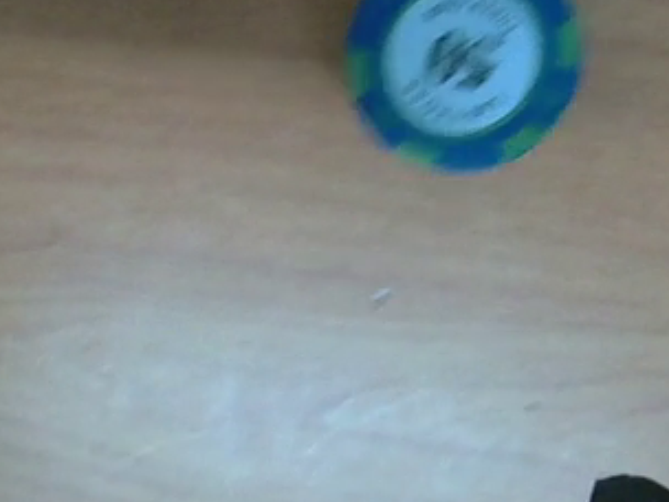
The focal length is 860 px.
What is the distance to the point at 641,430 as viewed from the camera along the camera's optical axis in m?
0.19

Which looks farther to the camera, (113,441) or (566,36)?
(113,441)

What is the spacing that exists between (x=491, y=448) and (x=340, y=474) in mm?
32

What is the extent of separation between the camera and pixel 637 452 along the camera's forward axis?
0.639 feet

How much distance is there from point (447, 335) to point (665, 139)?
0.06m

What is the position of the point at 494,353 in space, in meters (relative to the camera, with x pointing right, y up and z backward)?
(0.032, -0.021, -0.184)

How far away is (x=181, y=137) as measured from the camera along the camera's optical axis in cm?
16.3

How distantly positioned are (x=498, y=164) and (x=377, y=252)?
0.03 metres

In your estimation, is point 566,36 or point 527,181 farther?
point 527,181

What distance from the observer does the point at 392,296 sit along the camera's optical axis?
0.18 metres

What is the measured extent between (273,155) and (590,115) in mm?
61

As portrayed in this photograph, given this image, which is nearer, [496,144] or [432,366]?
[496,144]

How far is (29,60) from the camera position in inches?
6.11

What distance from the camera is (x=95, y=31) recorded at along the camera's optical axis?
156mm

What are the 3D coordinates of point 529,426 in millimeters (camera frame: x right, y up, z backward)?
(39, -36, -190)

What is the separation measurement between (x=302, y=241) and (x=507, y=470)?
67mm

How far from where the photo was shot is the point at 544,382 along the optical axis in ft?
0.62

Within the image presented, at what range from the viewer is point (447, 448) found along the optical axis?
189 millimetres

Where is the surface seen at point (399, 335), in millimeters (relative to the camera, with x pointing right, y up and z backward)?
(12, -17, -181)

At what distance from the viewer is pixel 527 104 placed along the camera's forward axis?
0.516 feet
